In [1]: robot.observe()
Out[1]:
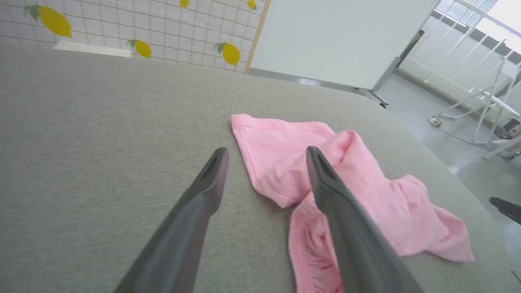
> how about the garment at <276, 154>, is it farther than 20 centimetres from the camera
yes
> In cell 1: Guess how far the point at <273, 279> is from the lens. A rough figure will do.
The point at <273, 279> sits about 15 centimetres away.
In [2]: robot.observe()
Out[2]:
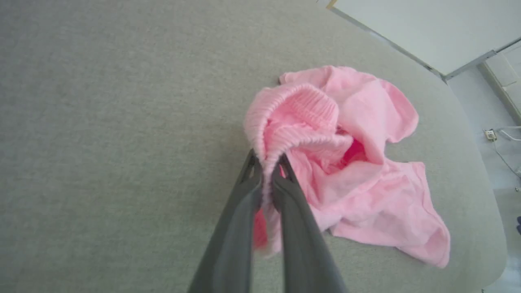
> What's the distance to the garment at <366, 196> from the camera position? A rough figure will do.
The garment at <366, 196> sits about 21 centimetres away.
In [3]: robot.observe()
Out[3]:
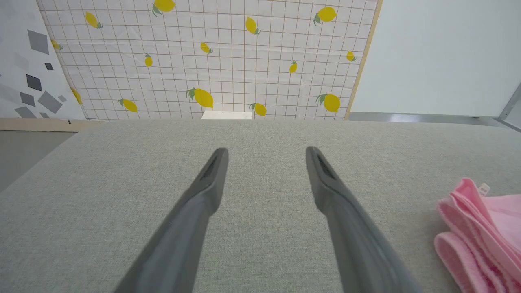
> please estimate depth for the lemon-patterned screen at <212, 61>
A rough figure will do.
Close to 80 centimetres.
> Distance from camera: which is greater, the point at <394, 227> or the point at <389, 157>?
Probably the point at <389, 157>.
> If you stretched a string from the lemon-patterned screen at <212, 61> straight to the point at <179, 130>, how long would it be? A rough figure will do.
Roughly 53 centimetres.
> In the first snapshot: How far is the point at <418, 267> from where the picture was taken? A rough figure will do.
21 centimetres or so.
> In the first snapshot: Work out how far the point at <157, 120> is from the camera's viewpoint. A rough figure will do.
About 22 centimetres from the camera.
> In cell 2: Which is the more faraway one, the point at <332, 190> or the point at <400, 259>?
That would be the point at <400, 259>.
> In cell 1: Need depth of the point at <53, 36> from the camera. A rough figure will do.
Somewhere near 61 centimetres.
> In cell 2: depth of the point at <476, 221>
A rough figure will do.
It's roughly 35 centimetres from the lens.
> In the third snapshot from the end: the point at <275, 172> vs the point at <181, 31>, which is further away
the point at <181, 31>
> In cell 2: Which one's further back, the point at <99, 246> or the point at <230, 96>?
The point at <230, 96> is deeper.
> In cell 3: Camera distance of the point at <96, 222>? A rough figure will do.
About 20 centimetres.
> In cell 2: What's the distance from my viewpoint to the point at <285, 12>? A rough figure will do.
Somewhere near 30 centimetres.
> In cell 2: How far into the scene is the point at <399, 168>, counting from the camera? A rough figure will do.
Looks like 27 centimetres.
